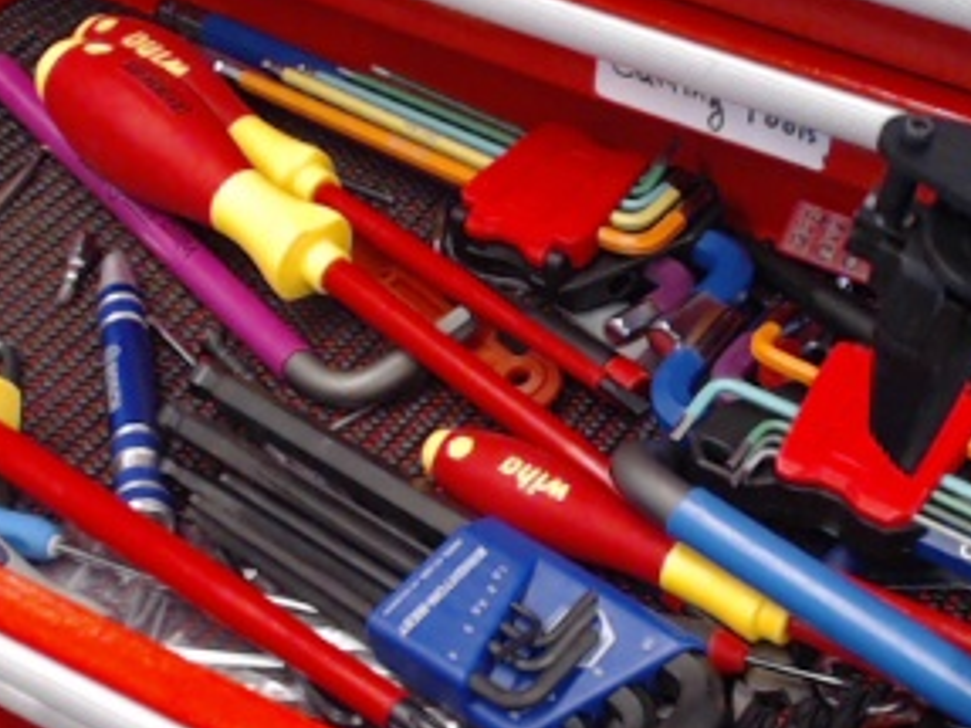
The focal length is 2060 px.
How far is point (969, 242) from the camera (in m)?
0.353
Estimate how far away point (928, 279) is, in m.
0.352
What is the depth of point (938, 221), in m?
0.354
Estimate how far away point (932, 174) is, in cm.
34.5
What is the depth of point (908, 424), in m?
0.379
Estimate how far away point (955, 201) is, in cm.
34.5
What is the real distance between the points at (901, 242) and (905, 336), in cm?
1.7
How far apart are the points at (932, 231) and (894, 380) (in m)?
0.030
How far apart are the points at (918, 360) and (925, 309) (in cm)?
1.2
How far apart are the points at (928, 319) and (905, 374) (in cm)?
1.5
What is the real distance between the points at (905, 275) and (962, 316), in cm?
1.3
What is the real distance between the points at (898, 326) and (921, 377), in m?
0.011
